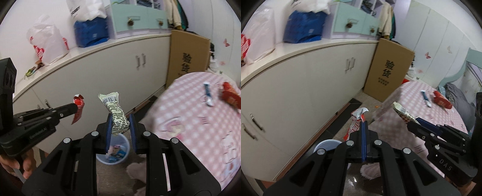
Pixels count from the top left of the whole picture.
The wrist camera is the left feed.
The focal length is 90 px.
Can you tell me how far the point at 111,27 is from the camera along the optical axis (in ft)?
1.842

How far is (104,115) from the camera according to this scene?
2.562 ft

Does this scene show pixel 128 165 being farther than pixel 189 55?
No

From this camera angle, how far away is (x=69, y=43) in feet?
2.328

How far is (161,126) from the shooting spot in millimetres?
159

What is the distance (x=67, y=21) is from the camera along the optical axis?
573 millimetres

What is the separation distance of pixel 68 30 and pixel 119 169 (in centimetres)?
133.8

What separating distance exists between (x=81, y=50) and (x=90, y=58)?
0.106 meters

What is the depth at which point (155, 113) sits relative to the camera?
0.626 feet

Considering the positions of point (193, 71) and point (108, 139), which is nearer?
point (108, 139)

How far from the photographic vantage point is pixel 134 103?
962mm

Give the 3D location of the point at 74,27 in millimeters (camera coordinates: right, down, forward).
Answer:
(-364, -513, 528)

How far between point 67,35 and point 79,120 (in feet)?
2.538

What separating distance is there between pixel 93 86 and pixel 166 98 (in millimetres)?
467

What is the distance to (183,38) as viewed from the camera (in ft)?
2.150

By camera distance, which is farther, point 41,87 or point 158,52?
point 158,52

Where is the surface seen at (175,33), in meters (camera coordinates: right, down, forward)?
(0.562, -0.622, 0.695)
